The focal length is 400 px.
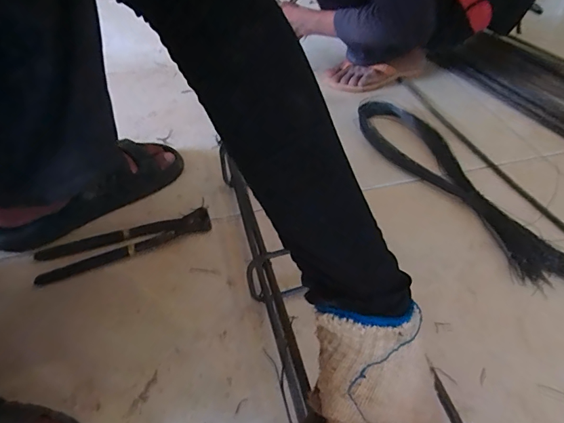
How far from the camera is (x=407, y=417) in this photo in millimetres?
231

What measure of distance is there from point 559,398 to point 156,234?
501mm

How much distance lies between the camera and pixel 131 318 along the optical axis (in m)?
0.483

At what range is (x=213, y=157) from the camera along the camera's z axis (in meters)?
0.681

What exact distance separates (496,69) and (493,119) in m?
0.141

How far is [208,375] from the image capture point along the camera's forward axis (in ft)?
1.419

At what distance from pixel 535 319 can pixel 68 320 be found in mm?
545

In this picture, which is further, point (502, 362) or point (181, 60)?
point (502, 362)

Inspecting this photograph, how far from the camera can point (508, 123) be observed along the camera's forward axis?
0.757 metres

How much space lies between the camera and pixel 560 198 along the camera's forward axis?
2.020 ft

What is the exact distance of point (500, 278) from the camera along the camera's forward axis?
49.3 centimetres

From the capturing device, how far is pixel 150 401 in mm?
415

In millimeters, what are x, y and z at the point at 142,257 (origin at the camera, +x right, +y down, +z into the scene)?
(-181, 59, 536)

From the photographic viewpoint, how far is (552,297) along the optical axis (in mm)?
474

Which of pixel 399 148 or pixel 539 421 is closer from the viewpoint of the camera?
pixel 539 421

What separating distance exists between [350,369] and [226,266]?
1.043 ft

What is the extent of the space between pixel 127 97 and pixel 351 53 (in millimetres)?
463

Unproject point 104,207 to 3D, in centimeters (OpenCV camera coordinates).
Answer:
(-25.6, -0.7, 59.2)

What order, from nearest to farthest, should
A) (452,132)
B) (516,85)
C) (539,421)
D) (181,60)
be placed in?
1. (181,60)
2. (539,421)
3. (452,132)
4. (516,85)

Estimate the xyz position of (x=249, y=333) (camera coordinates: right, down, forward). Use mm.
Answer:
(-35, 137, 460)

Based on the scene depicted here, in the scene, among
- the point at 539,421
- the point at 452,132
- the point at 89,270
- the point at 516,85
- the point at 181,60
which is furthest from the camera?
the point at 516,85

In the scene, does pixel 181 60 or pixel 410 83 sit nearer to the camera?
pixel 181 60

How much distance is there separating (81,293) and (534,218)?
606mm
